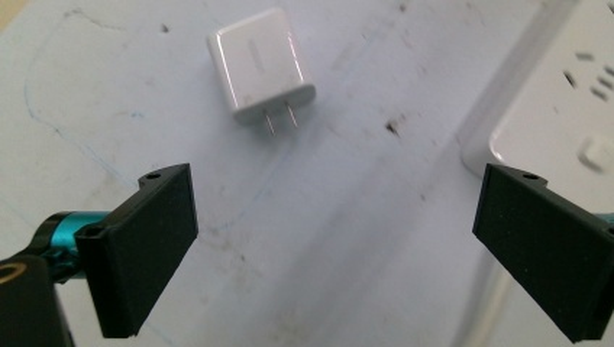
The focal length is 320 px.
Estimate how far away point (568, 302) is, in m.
0.07
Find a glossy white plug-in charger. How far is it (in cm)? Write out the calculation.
Location: (258, 61)
Opposite edges: (242, 20), (278, 113)
Size in the image = sqrt((278 - 242)**2 + (113 - 20)**2) = 100 px
Actual size ~ 5.1 cm
Distance from the camera = focal length * actual size / size in the image = 320 * 5.1 / 100 = 16.3 cm
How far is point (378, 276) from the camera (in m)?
0.17
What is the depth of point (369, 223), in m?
0.17
